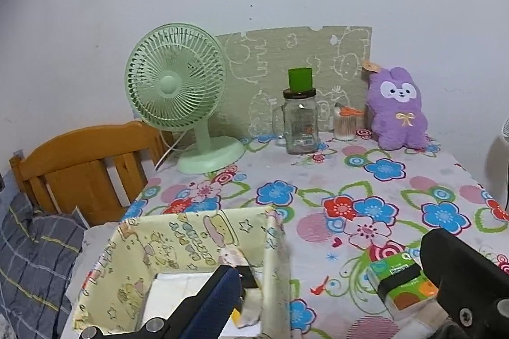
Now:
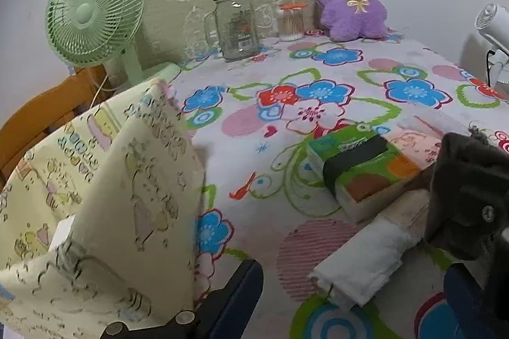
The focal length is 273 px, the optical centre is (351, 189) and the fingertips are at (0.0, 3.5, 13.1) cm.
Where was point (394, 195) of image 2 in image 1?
[422, 306]
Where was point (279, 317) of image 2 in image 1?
out of view
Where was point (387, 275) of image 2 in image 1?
out of view
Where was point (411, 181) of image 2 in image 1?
[433, 298]
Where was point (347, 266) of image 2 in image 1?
out of view
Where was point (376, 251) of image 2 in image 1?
out of view
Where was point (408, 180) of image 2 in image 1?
[431, 298]
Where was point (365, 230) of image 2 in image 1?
[405, 328]
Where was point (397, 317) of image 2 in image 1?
out of view
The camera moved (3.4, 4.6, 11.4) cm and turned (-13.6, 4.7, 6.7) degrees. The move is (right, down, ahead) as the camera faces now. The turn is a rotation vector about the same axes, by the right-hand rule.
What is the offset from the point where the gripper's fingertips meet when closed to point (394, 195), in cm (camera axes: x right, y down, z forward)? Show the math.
Same point in image 1: (422, 306)
Lens distortion: too large to triangulate
Depth ~ 17.9 cm
Right of the camera = (x - centre x) * depth / focal length = (394 - 351) * 17.9 / 273 = 2.8 cm
Down from the camera = (y - centre y) * depth / focal length = (195 - 189) * 17.9 / 273 = 0.4 cm
From the fingertips = (right, down, depth) - fingertips = (2.8, 0.4, 17.9) - (0.0, 3.5, 13.1) = (2.8, -3.1, 4.8) cm
If I closed now, would that point be between the fingertips? no
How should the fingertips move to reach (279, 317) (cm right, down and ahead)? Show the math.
Same point in image 1: out of view, so can't triangulate
Depth ~ 13.5 cm
Right of the camera ~ -3.9 cm
Down from the camera ~ 7.1 cm
From the fingertips = (right, down, depth) - fingertips = (-3.9, 7.1, 13.5) - (0.0, 3.5, 13.1) = (-3.9, 3.6, 0.4) cm
If I closed now, would that point be between the fingertips? no
